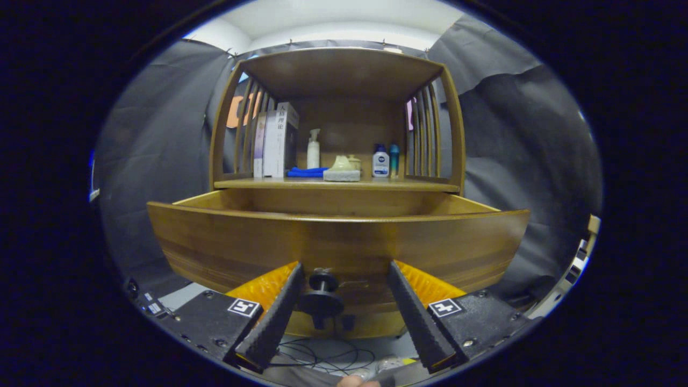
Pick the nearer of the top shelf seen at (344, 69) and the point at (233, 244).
point at (233, 244)
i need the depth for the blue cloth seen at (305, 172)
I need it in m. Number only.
0.496
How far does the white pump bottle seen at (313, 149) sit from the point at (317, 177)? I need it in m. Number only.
0.159
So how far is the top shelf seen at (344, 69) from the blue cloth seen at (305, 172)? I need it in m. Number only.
0.387
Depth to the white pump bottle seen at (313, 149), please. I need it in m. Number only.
0.581
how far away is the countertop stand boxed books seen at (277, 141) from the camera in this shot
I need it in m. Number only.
0.464
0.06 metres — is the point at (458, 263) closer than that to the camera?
no
